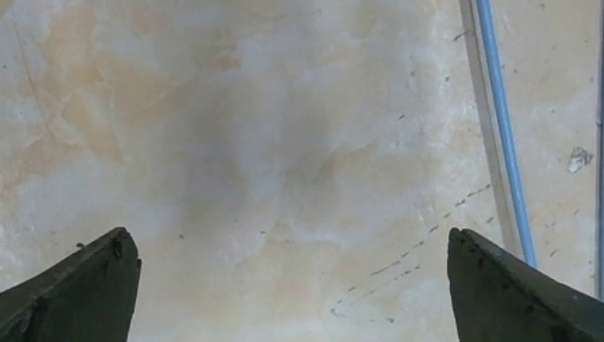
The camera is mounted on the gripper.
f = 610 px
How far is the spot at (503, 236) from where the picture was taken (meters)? About 0.208 m.
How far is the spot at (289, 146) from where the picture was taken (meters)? About 0.187 m.
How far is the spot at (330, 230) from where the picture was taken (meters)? About 0.197 m.
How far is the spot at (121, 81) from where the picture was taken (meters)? About 0.173 m.
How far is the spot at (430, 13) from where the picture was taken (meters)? About 0.182 m.
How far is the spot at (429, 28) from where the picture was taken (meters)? About 0.183 m.
